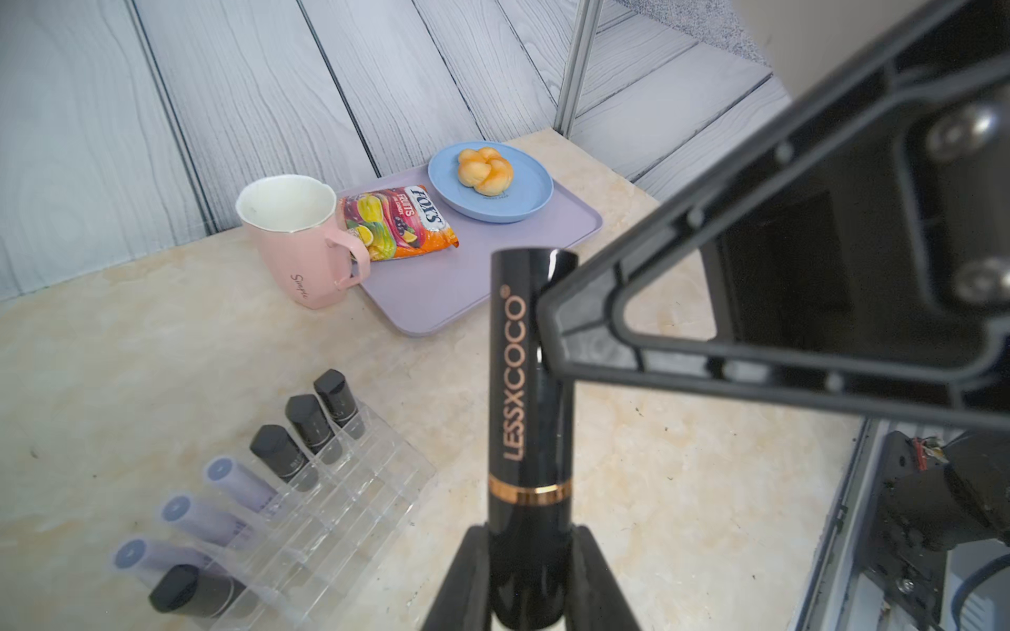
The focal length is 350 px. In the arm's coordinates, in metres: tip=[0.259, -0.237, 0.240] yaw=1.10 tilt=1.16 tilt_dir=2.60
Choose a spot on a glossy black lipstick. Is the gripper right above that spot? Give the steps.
Glossy black lipstick: at (528, 409)
Spot straight below the gripper: (517, 534)
Offset right in the picture ≈ -0.004 m
Offset up in the picture ≈ 0.015 m
Picture right, in the arm's axes = (cos(yaw), sin(yaw)) = (cos(1.10), sin(1.10)) = (0.454, 0.891)
Picture up, in the arm's axes = (-sin(yaw), cos(yaw)) = (-0.891, 0.454)
Move = offset right * picture right + offset up * picture up = -0.004 * (0.454, 0.891) + 0.015 * (-0.891, 0.454) = (-0.015, 0.003) m
Goal = tip + move = (0.259, -0.237) + (-0.015, 0.003) = (0.244, -0.234) m
Distance to move = sqrt((-0.015)^2 + 0.003^2) = 0.015 m
Lined up (within 0.02 m)? 0.015 < 0.02, so yes
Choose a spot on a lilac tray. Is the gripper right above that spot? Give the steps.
Lilac tray: at (464, 274)
Spot straight below the gripper: (517, 534)
Offset right in the picture ≈ -0.032 m
Offset up in the picture ≈ 0.321 m
Picture right, in the arm's axes = (cos(yaw), sin(yaw)) = (cos(1.10), sin(1.10)) = (0.454, 0.891)
Picture up, in the arm's axes = (-sin(yaw), cos(yaw)) = (-0.891, 0.454)
Move = offset right * picture right + offset up * picture up = -0.032 * (0.454, 0.891) + 0.321 * (-0.891, 0.454) = (-0.301, 0.117) m
Goal = tip + move = (0.259, -0.237) + (-0.301, 0.117) = (-0.042, -0.120) m
Distance to move = sqrt((-0.301)^2 + 0.117^2) = 0.323 m
Lined up (within 0.02 m)? 0.323 >= 0.02, so no
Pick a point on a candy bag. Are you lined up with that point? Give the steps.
Candy bag: at (398, 221)
Spot straight below the gripper: (517, 534)
Offset right in the picture ≈ -0.120 m
Offset up in the picture ≈ 0.359 m
Picture right, in the arm's axes = (cos(yaw), sin(yaw)) = (cos(1.10), sin(1.10)) = (0.454, 0.891)
Picture up, in the arm's axes = (-sin(yaw), cos(yaw)) = (-0.891, 0.454)
Move = offset right * picture right + offset up * picture up = -0.120 * (0.454, 0.891) + 0.359 * (-0.891, 0.454) = (-0.374, 0.056) m
Goal = tip + move = (0.259, -0.237) + (-0.374, 0.056) = (-0.115, -0.181) m
Distance to move = sqrt((-0.374)^2 + 0.056^2) = 0.378 m
Lined up (within 0.02 m)? 0.378 >= 0.02, so no
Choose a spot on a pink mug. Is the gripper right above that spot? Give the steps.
Pink mug: at (294, 246)
Spot straight below the gripper: (517, 534)
Offset right in the picture ≈ -0.182 m
Offset up in the picture ≈ 0.238 m
Picture right, in the arm's axes = (cos(yaw), sin(yaw)) = (cos(1.10), sin(1.10)) = (0.454, 0.891)
Picture up, in the arm's axes = (-sin(yaw), cos(yaw)) = (-0.891, 0.454)
Move = offset right * picture right + offset up * picture up = -0.182 * (0.454, 0.891) + 0.238 * (-0.891, 0.454) = (-0.295, -0.054) m
Goal = tip + move = (0.259, -0.237) + (-0.295, -0.054) = (-0.036, -0.291) m
Distance to move = sqrt((-0.295)^2 + (-0.054)^2) = 0.300 m
Lined up (within 0.02 m)? 0.300 >= 0.02, so no
